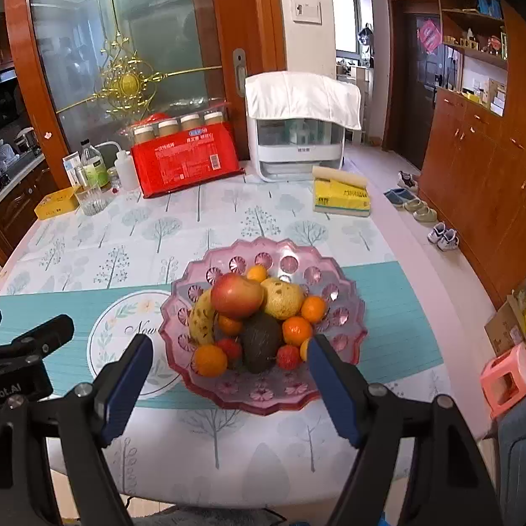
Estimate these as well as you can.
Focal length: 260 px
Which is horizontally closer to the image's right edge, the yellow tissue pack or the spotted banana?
the yellow tissue pack

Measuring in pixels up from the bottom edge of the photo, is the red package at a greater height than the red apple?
yes

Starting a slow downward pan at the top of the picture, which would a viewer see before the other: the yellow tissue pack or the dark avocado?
the yellow tissue pack

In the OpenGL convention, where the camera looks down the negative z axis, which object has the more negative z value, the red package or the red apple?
the red package

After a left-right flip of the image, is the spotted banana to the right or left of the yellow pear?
right

